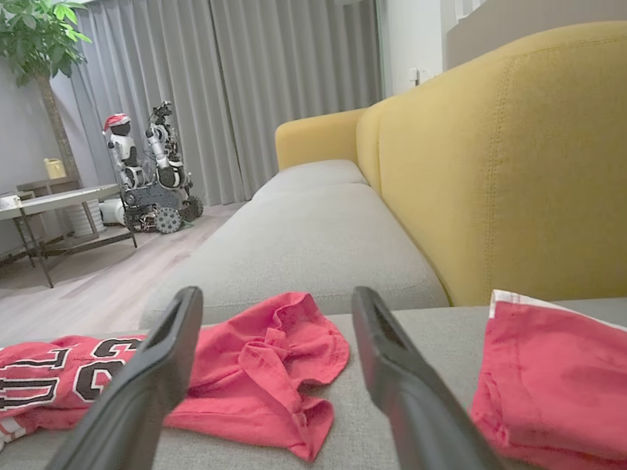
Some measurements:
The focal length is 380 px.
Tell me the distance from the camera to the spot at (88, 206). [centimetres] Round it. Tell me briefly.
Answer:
It's roughly 295 cm from the lens.
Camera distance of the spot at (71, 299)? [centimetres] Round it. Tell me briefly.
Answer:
It's 171 cm away.
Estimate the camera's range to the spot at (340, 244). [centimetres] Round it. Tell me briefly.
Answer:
It's roughly 80 cm from the lens.
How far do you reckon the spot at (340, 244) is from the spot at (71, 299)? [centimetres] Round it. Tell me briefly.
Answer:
Around 156 cm, point to point.
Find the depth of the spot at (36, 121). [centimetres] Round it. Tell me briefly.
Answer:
Its depth is about 308 cm.
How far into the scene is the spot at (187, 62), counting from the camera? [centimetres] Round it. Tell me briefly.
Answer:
I'd estimate 353 cm.
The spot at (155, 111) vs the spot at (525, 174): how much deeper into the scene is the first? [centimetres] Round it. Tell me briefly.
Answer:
232 cm farther.
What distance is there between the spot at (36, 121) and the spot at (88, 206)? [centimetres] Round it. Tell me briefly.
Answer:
About 92 cm, straight-line.
